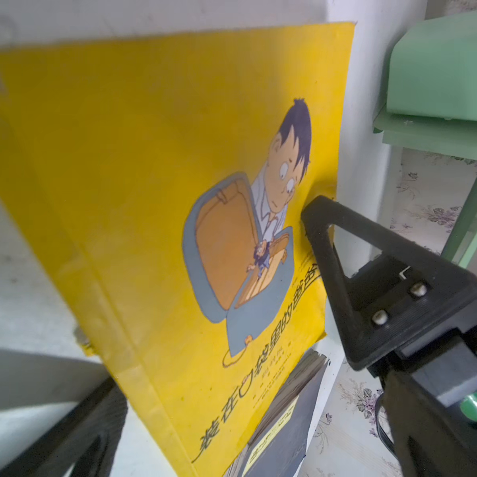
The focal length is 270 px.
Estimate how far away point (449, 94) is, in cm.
21.3
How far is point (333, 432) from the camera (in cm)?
74.7
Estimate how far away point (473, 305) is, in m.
0.116
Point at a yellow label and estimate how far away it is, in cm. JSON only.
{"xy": [291, 408], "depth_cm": 28.0}
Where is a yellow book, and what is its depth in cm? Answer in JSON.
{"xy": [156, 151], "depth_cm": 7.3}
